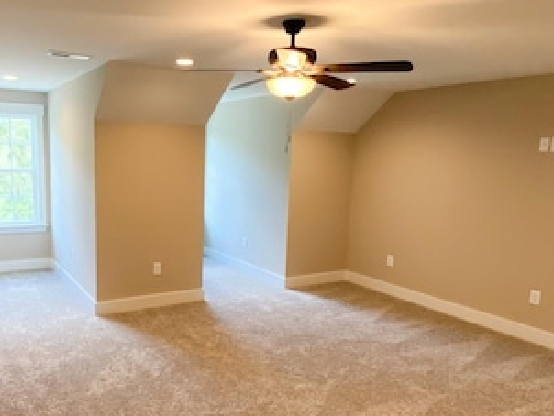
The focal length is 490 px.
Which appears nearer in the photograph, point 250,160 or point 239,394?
point 239,394

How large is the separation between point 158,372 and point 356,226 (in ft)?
11.7

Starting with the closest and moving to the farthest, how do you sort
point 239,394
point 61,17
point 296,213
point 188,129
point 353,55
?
point 61,17
point 239,394
point 353,55
point 188,129
point 296,213

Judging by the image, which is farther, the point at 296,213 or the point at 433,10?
the point at 296,213

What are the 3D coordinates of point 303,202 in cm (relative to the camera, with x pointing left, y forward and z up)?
(-26, 601, 6)

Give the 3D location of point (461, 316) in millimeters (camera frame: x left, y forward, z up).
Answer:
(-1822, 5313, -1121)

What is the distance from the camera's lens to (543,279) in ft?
15.5

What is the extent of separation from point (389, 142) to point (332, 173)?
0.75 m

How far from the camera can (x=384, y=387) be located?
11.8ft

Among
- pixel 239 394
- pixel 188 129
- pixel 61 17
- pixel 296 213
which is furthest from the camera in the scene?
pixel 296 213

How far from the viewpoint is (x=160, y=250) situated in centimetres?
498

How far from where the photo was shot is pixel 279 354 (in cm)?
401

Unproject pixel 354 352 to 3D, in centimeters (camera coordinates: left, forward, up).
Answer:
(-61, 418, -122)

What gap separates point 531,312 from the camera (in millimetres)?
4816

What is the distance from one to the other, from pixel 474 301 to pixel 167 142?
3.48 meters

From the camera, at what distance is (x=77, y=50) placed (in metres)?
3.54

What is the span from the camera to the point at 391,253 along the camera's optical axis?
6002 mm

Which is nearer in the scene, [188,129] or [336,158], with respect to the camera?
[188,129]

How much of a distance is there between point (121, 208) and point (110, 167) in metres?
0.41

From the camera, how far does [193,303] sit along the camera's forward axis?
5200mm

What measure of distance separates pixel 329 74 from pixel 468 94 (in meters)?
2.55

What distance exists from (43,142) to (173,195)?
7.91 ft

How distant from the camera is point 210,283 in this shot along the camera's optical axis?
6.05m
